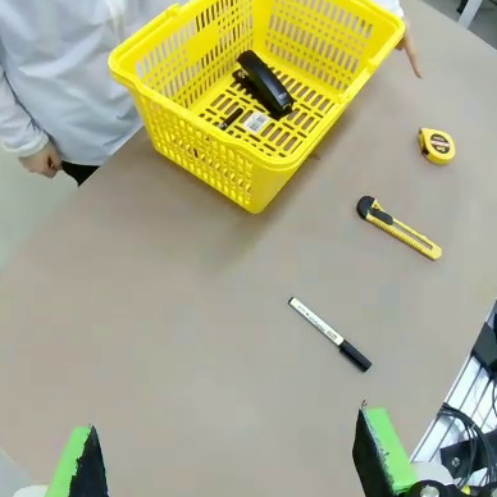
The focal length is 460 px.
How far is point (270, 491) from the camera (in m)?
0.526
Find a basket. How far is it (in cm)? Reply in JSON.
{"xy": [324, 39], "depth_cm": 63.0}
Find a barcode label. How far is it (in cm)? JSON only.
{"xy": [255, 122], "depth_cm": 68.3}
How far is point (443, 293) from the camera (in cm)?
60.5
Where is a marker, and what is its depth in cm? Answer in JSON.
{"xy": [332, 334], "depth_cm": 58.0}
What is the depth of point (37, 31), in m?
0.580
